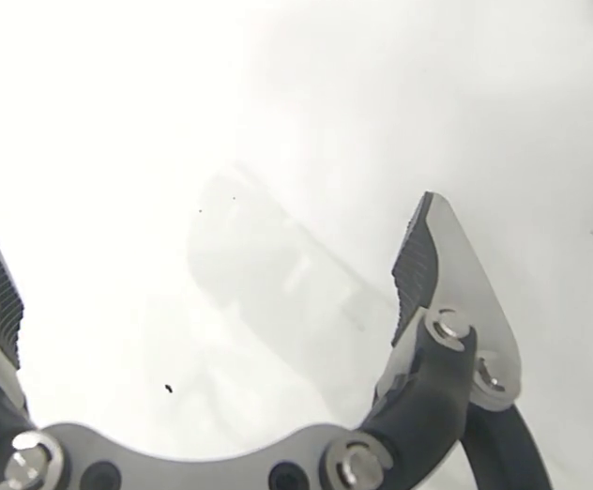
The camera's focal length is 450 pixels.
Q: Could you estimate how much farther the spot at pixel (16, 124) is from the camera than the spot at pixel (315, 51)? (Unit: metres) Roughly is fine.
A: Looks like 0.08 metres.
Q: Could you estimate how much farther the spot at pixel (87, 382) is from the camera than the spot at pixel (359, 413)? (Unit: metres) Roughly is fine.
A: Looks like 0.06 metres.
Q: Could you estimate how much farther the spot at pixel (206, 5) is from the camera than the spot at pixel (441, 68)? (Unit: metres) Roughly is fine.
A: Looks like 0.03 metres.
Q: Could you work out the distance between the spot at pixel (16, 124) and the spot at pixel (327, 207)? (Unit: metres) Roughly is fine.
A: About 0.20 metres apart.
Q: what depth is the spot at pixel (327, 207) at
(Unit: metres) Roughly is fine.
A: Estimated at 0.16 metres.
Q: What's the length of the vector from the spot at pixel (87, 382) to the spot at pixel (441, 68)? (Unit: metres) Roughly is fine.
A: Approximately 0.21 metres.
Q: dist the spot at pixel (206, 5) to the spot at pixel (315, 51)? (Unit: metres) Roughly is fine.
A: About 0.05 metres.
